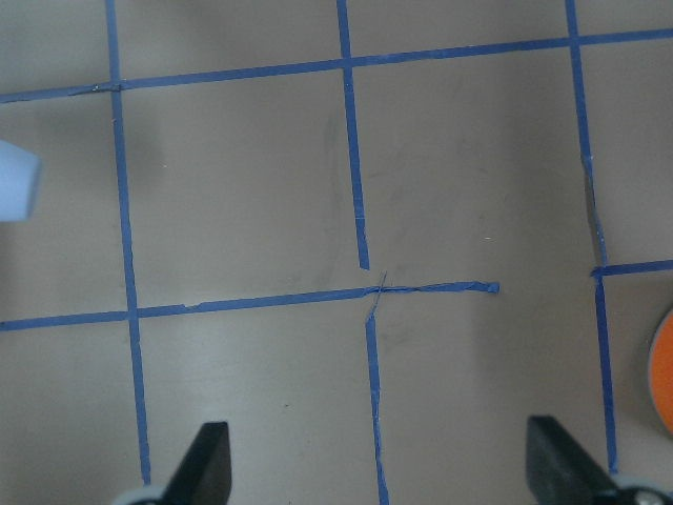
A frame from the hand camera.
The depth of the point at 548,361 is 502 millimeters.
From where the picture was taken, the point at 32,261 is about 509 millimeters away.
From the lens, the point at 437,370 is about 503 millimeters away.
The real-world distance between the point at 437,370 and the point at 633,223 is approximately 252 millimeters.
The actual distance between the point at 453,79 and the point at 548,361 is close to 307 millimeters.
The point at 453,79 lies at roughly 505 millimeters from the camera.
Seen from the camera, the point at 453,203 lies at a depth of 504 millimeters.
